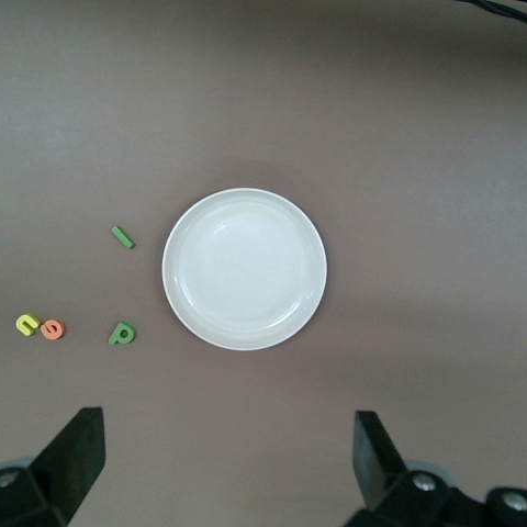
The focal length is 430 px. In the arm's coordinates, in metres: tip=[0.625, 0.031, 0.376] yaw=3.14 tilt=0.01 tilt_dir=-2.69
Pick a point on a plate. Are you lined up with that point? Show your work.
Plate: at (244, 257)
Where the gripper would land: (246, 279)
Offset right in the picture ≈ -0.002 m
Offset up in the picture ≈ 0.028 m
Picture right, in the arm's axes = (cos(yaw), sin(yaw)) = (cos(3.14), sin(3.14)) = (-1.000, 0.002)
Picture up, in the arm's axes = (-sin(yaw), cos(yaw)) = (-0.002, -1.000)
Move = offset right * picture right + offset up * picture up = -0.002 * (-1.000, 0.002) + 0.028 * (-0.002, -1.000) = (0.002, -0.028) m
Goal = tip + move = (0.625, 0.031) + (0.002, -0.028) = (0.627, 0.003) m
Length of the move = sqrt(0.002^2 + (-0.028)^2) = 0.028 m
Lined up (within 0.02 m)? 0.028 >= 0.02, so no
